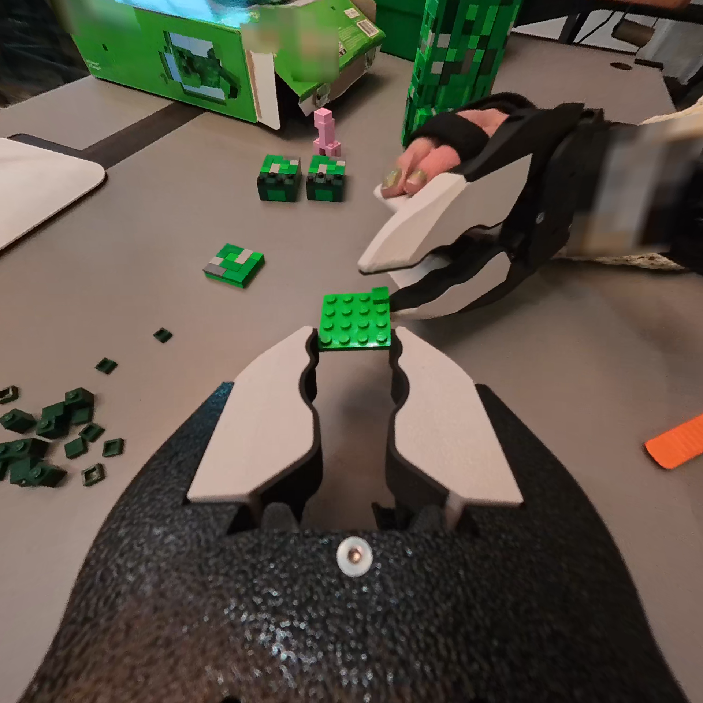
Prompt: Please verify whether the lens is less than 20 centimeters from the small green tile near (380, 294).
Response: Yes

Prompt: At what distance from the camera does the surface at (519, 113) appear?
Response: 13.0 centimeters

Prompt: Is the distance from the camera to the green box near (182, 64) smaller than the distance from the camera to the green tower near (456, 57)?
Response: No

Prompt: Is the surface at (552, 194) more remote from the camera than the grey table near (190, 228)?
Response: No

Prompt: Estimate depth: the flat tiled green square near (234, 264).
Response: 22.0 centimeters

